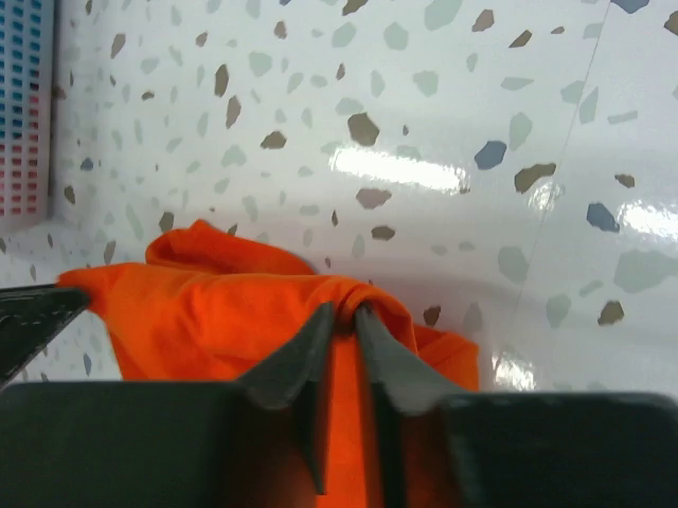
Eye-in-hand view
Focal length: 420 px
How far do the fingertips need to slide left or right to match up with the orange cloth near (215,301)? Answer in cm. 6.0 centimetres to the left, more or less.
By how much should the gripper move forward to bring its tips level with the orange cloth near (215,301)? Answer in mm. 27 millimetres forward.
